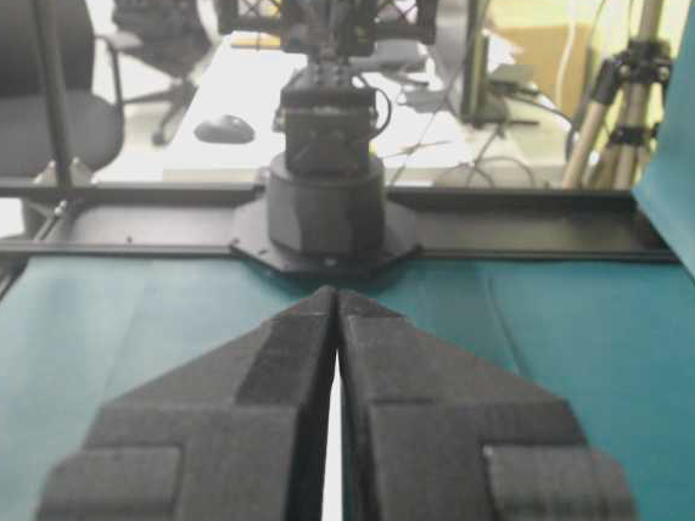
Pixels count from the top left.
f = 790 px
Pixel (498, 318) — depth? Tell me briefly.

Roughly 25.0 in from the viewpoint.

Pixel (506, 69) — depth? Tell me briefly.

Roughly 112.7 in from the viewpoint.

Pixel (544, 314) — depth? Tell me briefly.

Roughly 25.2 in from the viewpoint.

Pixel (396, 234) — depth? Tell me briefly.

Roughly 28.4 in from the viewpoint.

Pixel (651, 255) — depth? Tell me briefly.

Roughly 28.0 in from the viewpoint.

